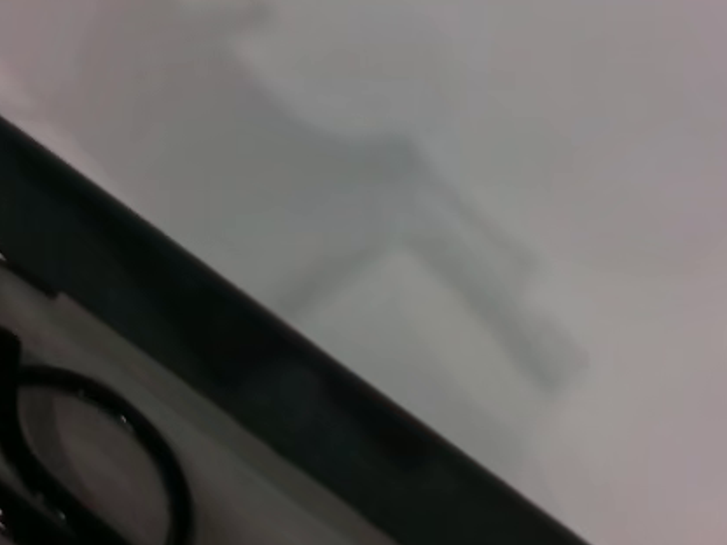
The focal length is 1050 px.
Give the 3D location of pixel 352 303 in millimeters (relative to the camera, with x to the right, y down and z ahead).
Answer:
(-3, 8, 264)

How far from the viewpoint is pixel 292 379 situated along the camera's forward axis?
0.160m

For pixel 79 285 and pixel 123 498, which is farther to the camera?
pixel 123 498

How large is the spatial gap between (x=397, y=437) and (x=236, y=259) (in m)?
0.109

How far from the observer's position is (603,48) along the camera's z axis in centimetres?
34.1

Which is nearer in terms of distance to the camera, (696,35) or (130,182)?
(130,182)

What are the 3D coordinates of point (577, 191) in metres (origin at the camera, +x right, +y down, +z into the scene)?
(0.062, -0.023, 0.306)

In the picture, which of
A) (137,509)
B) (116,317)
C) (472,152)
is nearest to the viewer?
(116,317)

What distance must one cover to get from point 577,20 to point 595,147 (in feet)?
0.166

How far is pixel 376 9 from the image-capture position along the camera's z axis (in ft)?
1.045

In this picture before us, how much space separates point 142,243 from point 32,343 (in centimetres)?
7.9

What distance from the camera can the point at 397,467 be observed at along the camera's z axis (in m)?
0.160

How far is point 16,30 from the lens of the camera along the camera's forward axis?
0.899 ft

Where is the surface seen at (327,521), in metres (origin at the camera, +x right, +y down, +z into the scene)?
(-0.008, 0.054, 0.228)

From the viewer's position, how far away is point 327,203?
277 mm

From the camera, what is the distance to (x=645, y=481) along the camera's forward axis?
0.865ft

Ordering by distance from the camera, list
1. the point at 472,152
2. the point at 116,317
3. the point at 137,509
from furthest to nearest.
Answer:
the point at 472,152
the point at 137,509
the point at 116,317

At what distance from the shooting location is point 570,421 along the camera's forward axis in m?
0.266

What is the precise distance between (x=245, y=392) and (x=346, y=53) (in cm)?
16.9

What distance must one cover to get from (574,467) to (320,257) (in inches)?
3.22

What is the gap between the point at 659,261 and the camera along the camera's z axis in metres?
0.302

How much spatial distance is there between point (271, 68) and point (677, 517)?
6.27 inches

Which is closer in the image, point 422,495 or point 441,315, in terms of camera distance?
point 422,495
